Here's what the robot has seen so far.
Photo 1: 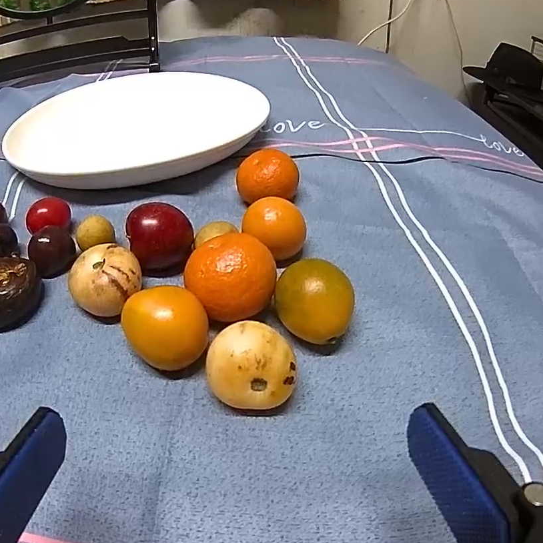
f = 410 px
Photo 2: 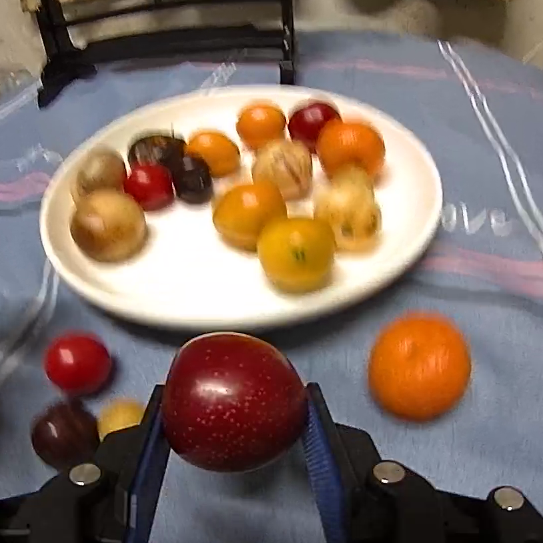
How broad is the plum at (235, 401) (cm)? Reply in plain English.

My estimate is 3.8cm.

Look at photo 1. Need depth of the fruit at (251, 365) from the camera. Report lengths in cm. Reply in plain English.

Maybe 15.5cm.

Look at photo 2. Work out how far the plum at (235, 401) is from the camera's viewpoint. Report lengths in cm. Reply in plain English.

Maybe 9.7cm.

